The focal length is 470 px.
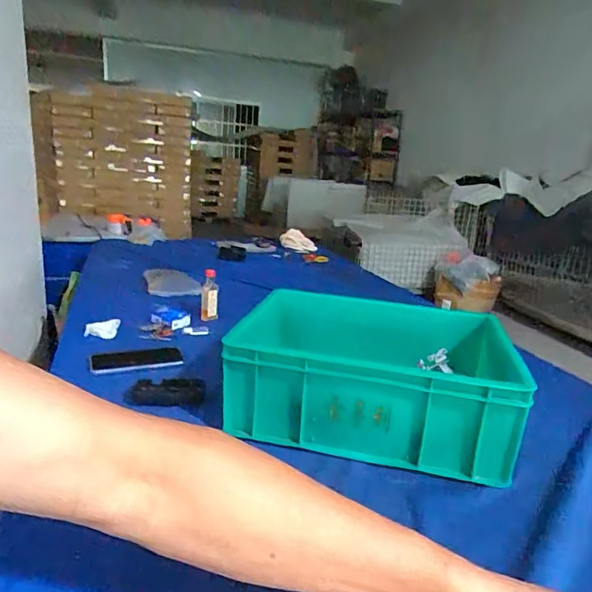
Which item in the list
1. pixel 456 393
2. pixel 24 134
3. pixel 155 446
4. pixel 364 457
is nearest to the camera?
pixel 155 446

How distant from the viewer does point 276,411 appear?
638 millimetres

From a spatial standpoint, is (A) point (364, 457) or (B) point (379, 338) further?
(B) point (379, 338)

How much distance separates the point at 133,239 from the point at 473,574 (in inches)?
70.40

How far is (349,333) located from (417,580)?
57.0 centimetres

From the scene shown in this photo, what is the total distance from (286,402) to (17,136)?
1.390 meters

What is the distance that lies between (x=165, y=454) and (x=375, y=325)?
1.951 feet

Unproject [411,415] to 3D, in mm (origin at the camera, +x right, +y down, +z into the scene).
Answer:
(148, 153, 599)

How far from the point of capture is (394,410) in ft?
1.976

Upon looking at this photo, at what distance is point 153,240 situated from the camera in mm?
1821

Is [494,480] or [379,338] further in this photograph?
[379,338]

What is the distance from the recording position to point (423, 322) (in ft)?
2.731

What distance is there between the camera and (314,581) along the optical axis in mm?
313

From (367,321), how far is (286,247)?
3.799 feet

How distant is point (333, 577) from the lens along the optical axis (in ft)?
1.022

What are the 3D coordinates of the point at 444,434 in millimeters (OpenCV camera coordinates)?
(190, 177, 596)

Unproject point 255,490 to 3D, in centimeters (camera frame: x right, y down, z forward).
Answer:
(-2.8, 13.1, 31.7)

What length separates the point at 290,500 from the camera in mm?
317

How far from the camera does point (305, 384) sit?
0.612 metres

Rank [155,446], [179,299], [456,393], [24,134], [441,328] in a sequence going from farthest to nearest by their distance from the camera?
1. [24,134]
2. [179,299]
3. [441,328]
4. [456,393]
5. [155,446]

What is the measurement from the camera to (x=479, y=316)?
2.719ft

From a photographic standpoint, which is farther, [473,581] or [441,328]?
[441,328]

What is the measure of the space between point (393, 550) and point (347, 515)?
0.124ft
